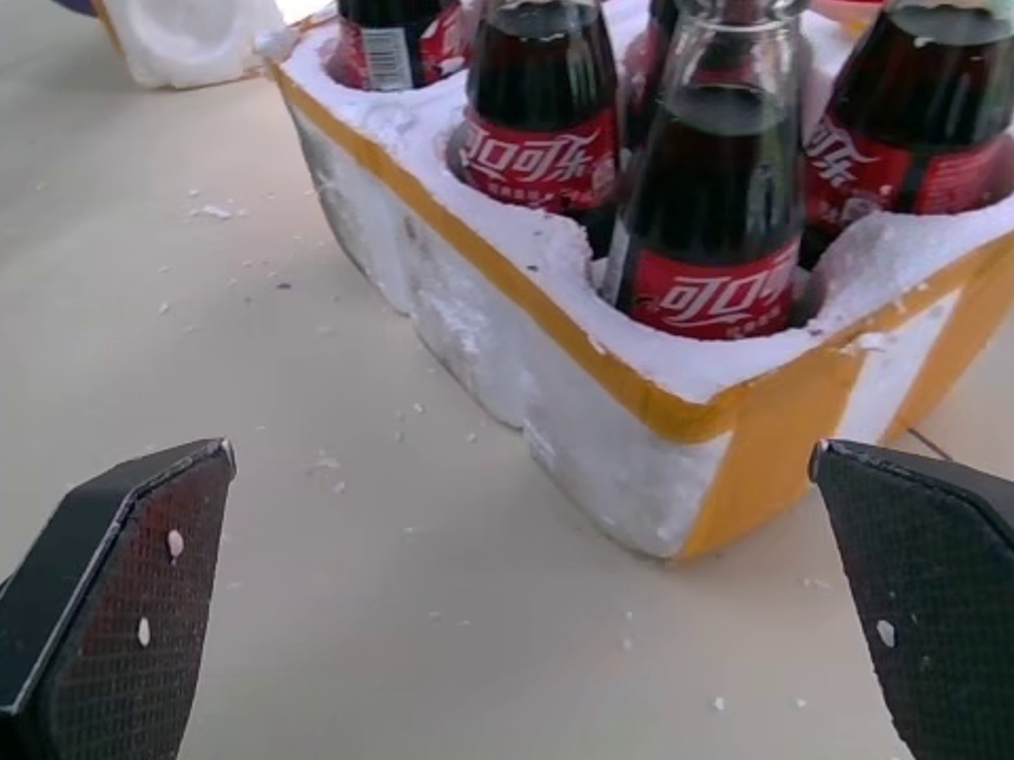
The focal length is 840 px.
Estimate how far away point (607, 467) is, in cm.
25.0
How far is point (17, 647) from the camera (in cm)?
6.0
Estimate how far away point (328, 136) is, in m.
0.32
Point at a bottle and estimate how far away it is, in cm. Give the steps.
Position in the image: (911, 125)
Edges: (845, 64), (1008, 123)
Span in the image = sqrt((1008 - 845)^2 + (123 - 64)^2) = 173 px
True span: about 4.5 cm
Depth = focal length * true span / span in the image = 840 * 4.5 / 173 = 21.8 cm
